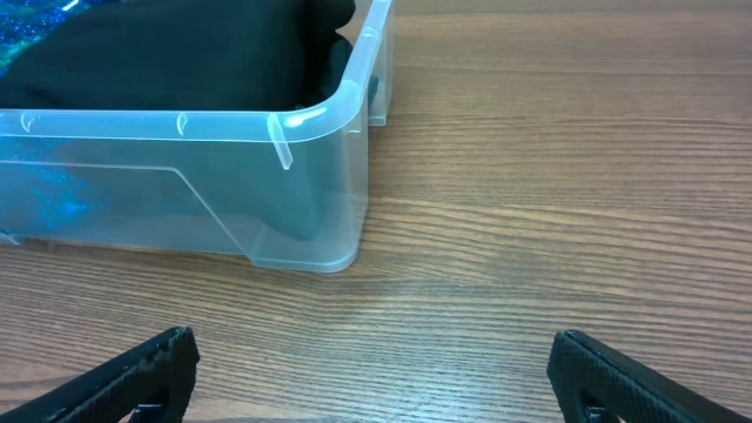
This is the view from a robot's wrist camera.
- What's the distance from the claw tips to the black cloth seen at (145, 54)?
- 20.2 cm
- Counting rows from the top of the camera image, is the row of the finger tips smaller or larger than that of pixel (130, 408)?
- smaller
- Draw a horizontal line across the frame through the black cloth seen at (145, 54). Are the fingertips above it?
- no
